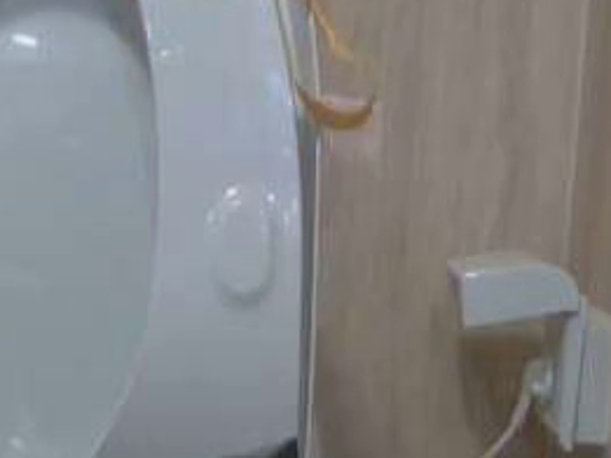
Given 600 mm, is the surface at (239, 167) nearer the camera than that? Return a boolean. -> true
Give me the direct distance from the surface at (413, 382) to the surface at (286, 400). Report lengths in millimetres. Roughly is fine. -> 397
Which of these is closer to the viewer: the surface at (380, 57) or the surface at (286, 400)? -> surface at (286, 400)
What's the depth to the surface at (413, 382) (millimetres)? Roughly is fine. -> 769
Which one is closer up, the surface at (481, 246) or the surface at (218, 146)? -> surface at (218, 146)
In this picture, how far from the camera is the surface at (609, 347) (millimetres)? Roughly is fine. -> 680
